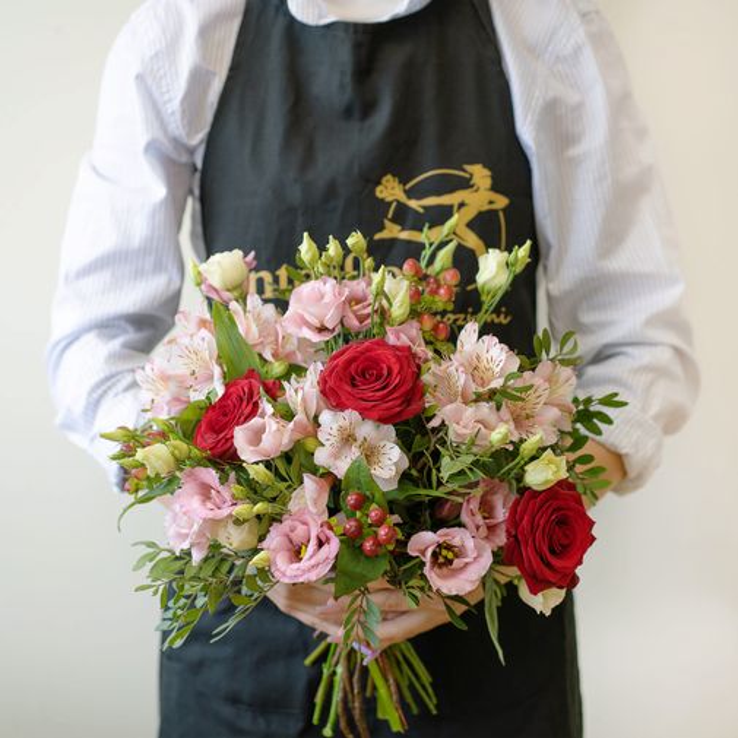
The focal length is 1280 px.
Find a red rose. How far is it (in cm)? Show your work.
Pixel: (548, 537)
Edges: (541, 591), (557, 482)
Size in the image = √((557 − 541)² + (591 − 482)²) = 110 px
Actual size ≈ 7.2 cm
Distance = focal length × actual size / size in the image = 1280 × 7.2 / 110 = 83.8 cm
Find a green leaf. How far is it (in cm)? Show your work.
Pixel: (493, 608)
Edges: (490, 570), (503, 665)
Size in the image = √((503 − 490)² + (665 − 570)²) = 96 px
Actual size ≈ 6.6 cm
Distance = focal length × actual size / size in the image = 1280 × 6.6 / 96 = 88.0 cm
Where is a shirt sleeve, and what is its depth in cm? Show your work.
Pixel: (117, 249)
Edges: (113, 481), (148, 16)
Size in the image = √((148 − 113)² + (481 − 16)²) = 466 px
Actual size ≈ 42.6 cm
Distance = focal length × actual size / size in the image = 1280 × 42.6 / 466 = 117.0 cm
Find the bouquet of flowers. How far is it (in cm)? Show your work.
Pixel: (360, 456)
Edges: (105, 434), (601, 474)
Size in the image = √((601 − 105)² + (474 − 434)²) = 498 px
Actual size ≈ 33.5 cm
Distance = focal length × actual size / size in the image = 1280 × 33.5 / 498 = 86.1 cm
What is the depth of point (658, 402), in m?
1.16
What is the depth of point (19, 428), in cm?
158.2
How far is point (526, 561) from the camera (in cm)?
83.9
